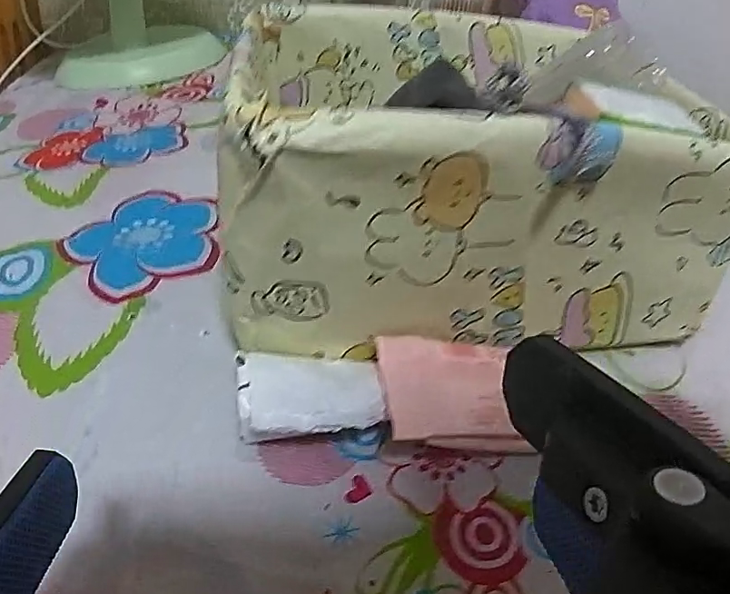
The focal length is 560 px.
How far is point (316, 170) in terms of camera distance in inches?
5.52

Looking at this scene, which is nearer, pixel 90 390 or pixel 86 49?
pixel 90 390

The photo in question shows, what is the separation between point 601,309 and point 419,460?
0.291 feet

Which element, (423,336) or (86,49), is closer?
(423,336)

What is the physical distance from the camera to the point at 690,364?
0.714ft

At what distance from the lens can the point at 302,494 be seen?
0.162m

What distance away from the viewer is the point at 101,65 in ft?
1.434

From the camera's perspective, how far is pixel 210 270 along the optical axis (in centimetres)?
24.3

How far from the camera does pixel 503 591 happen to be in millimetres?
142

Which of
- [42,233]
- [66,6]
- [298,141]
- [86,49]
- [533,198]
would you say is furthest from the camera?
[66,6]

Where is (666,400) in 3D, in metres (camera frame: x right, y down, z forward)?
(0.124, 0.041, 0.201)

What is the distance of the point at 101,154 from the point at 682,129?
12.98 inches

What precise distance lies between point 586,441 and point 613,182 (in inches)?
4.35

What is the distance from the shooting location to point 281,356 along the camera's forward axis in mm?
185

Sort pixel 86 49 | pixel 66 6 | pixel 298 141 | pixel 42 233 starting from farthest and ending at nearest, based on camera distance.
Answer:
1. pixel 66 6
2. pixel 86 49
3. pixel 42 233
4. pixel 298 141

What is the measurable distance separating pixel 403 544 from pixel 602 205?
0.393 ft

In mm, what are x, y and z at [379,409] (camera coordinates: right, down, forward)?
(5, 34, 169)

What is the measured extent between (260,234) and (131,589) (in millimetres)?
108

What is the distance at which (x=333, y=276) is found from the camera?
16.4 cm

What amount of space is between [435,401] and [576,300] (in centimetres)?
6.7

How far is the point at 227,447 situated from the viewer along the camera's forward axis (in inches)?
6.81

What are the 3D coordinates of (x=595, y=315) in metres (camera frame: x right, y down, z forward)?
(0.087, 0.007, 0.199)

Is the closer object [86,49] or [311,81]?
[311,81]
